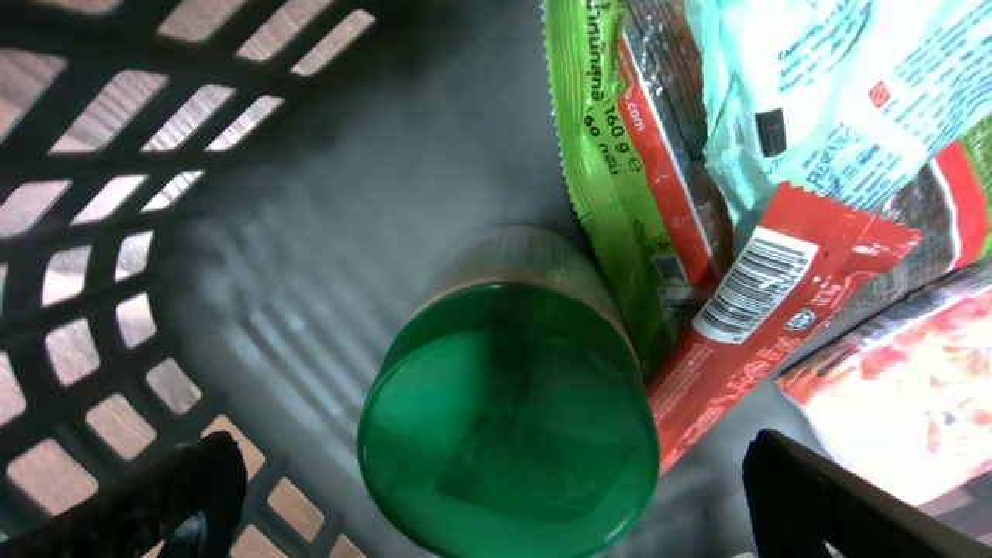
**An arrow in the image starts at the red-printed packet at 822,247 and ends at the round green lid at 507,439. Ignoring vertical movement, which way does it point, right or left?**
Left.

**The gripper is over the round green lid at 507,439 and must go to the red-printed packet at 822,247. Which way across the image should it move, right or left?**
Right.

